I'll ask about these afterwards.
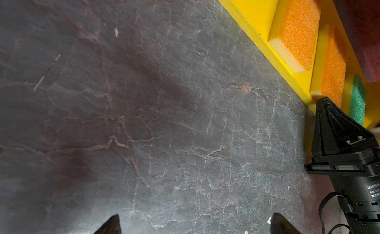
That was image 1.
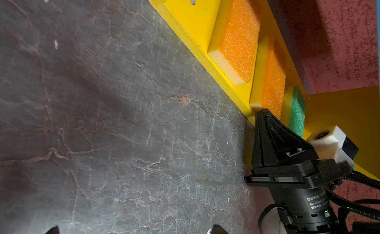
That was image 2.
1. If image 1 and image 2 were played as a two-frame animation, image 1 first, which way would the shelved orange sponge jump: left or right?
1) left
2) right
1) left
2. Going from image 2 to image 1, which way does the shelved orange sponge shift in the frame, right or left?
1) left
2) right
2) right
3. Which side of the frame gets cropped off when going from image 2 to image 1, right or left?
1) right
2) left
1) right
